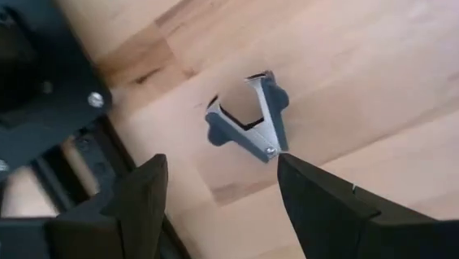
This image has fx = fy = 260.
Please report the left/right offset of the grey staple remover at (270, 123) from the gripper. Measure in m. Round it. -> 0.03 metres to the right.
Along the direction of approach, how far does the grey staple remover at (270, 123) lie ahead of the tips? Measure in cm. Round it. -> 5 centimetres.
